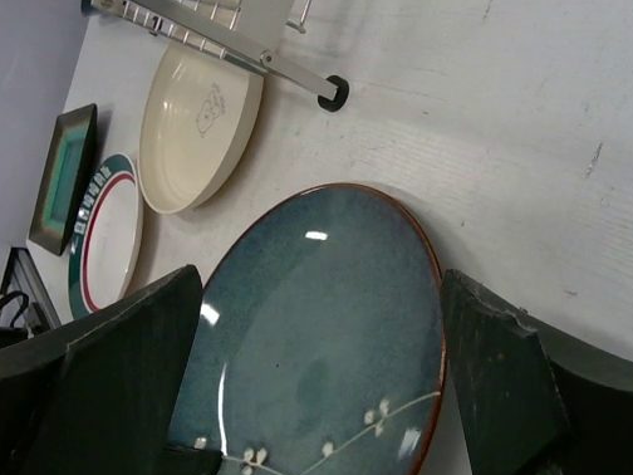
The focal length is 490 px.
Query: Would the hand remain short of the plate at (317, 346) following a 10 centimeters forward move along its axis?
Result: no
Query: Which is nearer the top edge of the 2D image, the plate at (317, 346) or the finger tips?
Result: the finger tips
